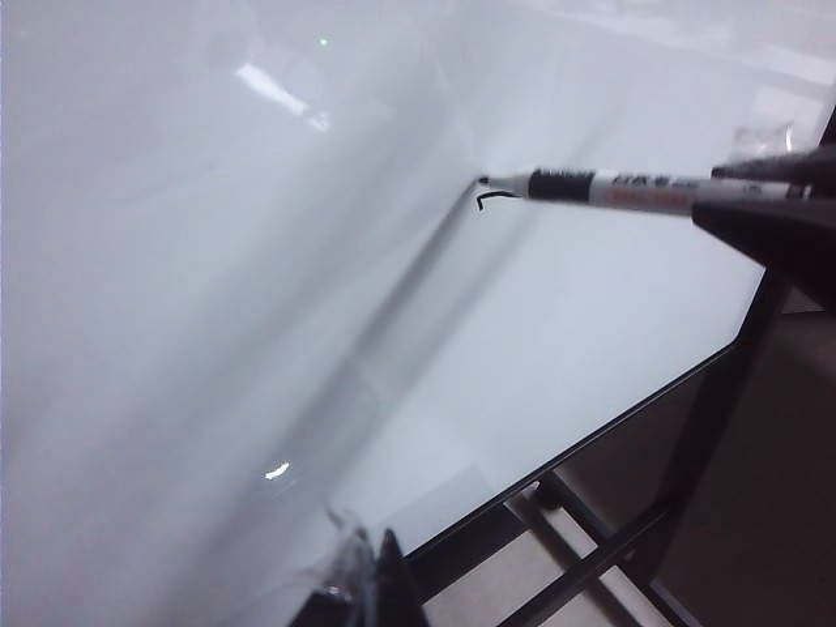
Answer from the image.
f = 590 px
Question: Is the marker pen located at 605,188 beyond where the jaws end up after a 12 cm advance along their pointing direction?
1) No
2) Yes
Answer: 2)

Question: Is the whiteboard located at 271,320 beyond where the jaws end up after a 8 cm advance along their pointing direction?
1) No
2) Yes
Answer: 2)

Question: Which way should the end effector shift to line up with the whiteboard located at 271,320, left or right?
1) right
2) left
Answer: 2)

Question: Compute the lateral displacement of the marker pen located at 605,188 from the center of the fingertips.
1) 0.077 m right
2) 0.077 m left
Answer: 1)

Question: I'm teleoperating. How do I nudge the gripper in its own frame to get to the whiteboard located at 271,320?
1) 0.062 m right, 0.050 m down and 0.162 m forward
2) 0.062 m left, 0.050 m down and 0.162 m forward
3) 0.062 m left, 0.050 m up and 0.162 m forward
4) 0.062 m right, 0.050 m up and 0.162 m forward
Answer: 2)

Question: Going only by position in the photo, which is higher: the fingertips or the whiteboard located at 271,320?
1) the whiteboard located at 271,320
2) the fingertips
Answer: 1)

